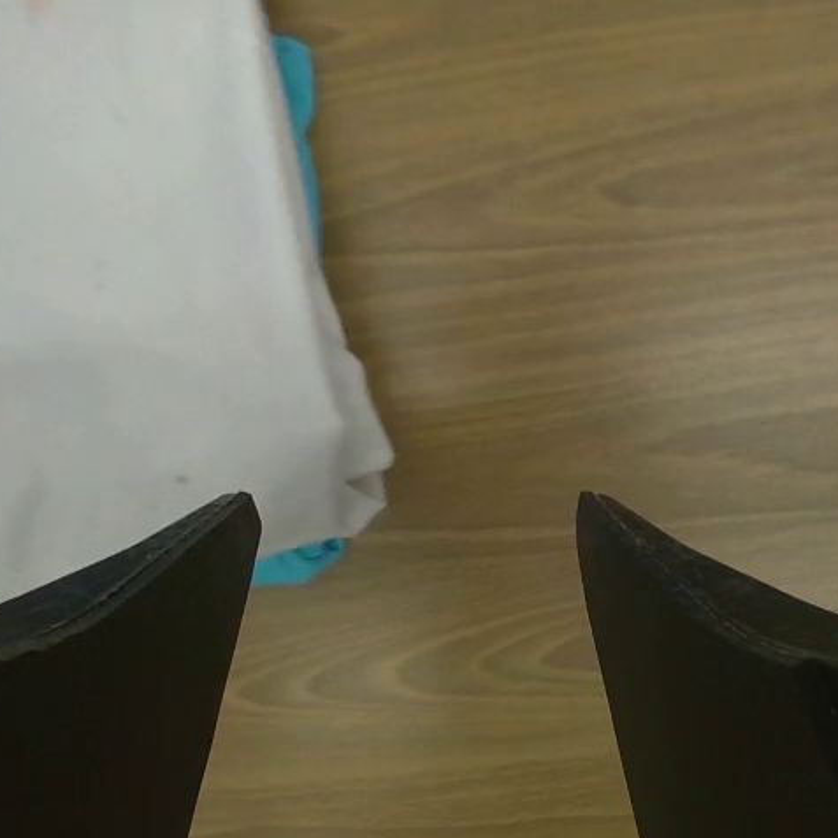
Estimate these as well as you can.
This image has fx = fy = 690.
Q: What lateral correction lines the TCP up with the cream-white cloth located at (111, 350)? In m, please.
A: That's 0.099 meters left.
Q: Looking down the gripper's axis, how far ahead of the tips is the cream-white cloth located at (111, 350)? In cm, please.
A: The cream-white cloth located at (111, 350) is 7.5 centimeters ahead.
